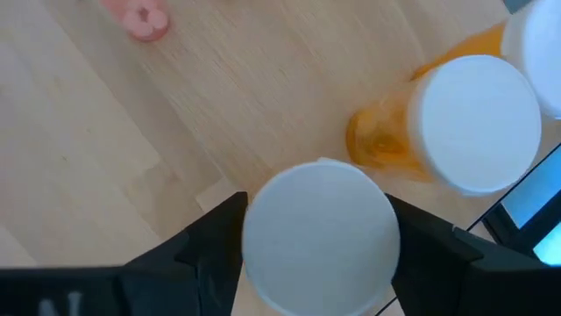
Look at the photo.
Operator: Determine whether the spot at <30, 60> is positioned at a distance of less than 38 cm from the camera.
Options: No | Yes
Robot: Yes
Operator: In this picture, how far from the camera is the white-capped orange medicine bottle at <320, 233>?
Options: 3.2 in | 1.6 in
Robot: 3.2 in
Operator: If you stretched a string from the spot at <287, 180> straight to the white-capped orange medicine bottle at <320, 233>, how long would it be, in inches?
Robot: 0.7 in
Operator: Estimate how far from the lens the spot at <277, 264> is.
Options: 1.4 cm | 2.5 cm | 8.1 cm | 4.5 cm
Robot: 8.1 cm
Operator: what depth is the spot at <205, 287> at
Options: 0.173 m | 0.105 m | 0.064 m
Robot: 0.064 m
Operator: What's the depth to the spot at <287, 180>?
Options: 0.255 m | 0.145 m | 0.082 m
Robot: 0.082 m
